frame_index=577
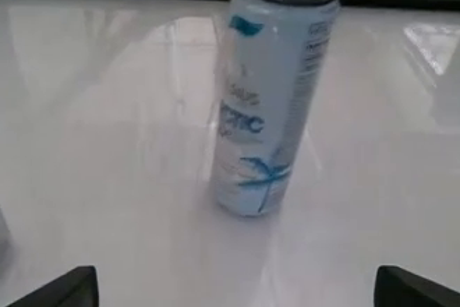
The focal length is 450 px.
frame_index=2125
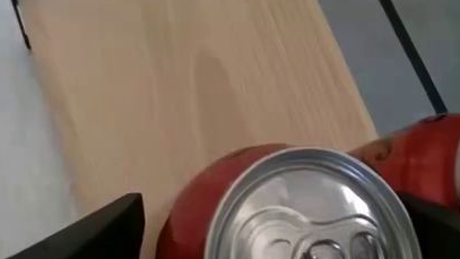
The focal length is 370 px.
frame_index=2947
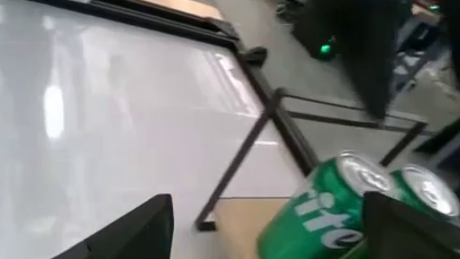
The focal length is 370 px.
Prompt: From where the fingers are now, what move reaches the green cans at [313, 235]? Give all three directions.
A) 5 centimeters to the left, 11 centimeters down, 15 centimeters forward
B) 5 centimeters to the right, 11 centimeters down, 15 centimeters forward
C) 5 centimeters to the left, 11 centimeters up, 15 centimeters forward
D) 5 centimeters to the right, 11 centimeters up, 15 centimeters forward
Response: B)

